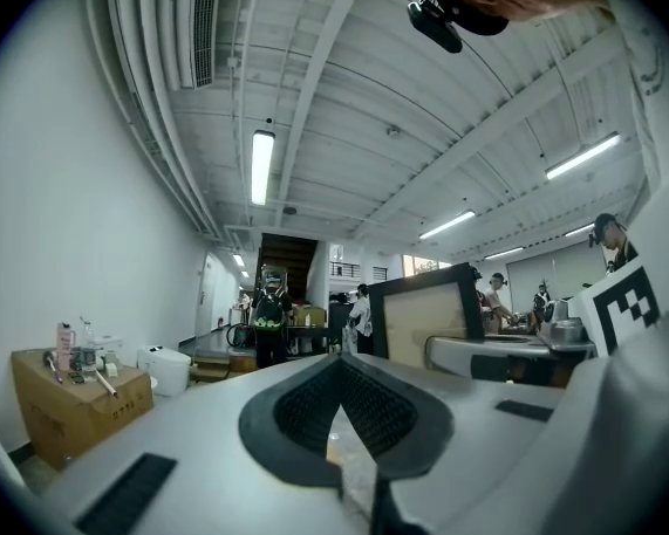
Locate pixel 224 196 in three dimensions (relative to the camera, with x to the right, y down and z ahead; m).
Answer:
(-1.780, -1.153, 2.466)

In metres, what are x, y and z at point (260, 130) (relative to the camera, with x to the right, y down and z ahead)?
(-0.625, -1.156, 1.199)

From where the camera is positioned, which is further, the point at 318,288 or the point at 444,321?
the point at 318,288

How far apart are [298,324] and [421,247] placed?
3.70m

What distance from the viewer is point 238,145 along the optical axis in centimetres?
160.2

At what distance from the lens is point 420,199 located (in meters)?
2.57

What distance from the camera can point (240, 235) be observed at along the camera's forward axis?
3.77 meters

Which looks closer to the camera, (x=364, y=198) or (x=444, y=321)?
(x=444, y=321)

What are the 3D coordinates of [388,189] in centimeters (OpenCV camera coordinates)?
(79.4, -116.3, 241.2)

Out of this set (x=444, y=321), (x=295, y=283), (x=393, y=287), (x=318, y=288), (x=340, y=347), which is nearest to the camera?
(x=444, y=321)

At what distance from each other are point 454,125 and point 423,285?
84.89 inches

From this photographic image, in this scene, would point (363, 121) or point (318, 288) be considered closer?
point (363, 121)

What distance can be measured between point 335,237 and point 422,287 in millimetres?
3535

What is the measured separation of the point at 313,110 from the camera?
4.218 ft

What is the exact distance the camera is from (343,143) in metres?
1.67

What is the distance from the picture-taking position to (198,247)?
3.10 metres

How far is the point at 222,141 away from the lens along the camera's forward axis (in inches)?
59.01

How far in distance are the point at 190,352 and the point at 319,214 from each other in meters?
3.33

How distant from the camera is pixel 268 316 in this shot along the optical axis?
1934mm

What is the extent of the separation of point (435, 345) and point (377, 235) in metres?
4.01

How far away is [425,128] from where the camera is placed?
1.38 metres

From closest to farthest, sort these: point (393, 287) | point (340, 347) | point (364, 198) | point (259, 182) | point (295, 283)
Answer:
point (393, 287), point (259, 182), point (364, 198), point (340, 347), point (295, 283)

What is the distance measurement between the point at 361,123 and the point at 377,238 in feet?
9.34
